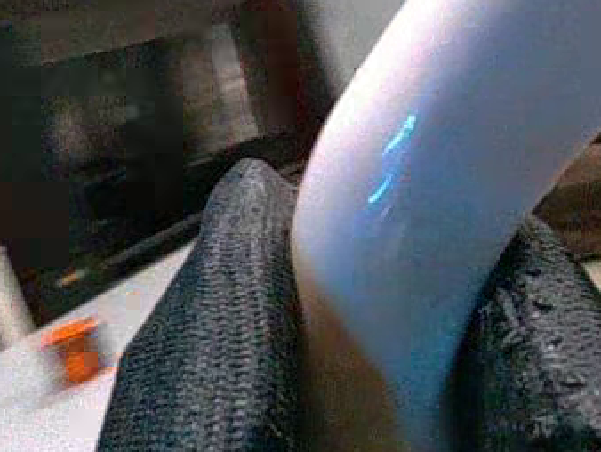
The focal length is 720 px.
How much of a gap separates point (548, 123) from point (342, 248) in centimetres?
2.3

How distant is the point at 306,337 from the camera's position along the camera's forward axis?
7.5 centimetres

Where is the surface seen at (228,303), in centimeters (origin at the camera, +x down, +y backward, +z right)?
(0.7, -6.6, -0.6)

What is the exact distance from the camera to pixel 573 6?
6.2cm

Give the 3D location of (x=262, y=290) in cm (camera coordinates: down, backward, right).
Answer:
(0.6, -6.8, -0.4)

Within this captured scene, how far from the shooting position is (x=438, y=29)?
6.6 cm

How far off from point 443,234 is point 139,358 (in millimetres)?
30

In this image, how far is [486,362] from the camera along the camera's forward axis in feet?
0.21

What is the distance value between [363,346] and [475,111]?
0.03 metres

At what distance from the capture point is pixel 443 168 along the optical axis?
0.07 metres

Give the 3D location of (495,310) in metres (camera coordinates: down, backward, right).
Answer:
(0.008, -0.067, 0.018)

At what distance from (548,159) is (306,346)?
0.099ft

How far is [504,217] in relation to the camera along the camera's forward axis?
0.07 meters

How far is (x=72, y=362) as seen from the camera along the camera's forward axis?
40.03 inches

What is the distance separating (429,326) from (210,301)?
0.070 ft

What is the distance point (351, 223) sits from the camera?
0.07 metres

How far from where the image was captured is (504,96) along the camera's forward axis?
2.53 inches
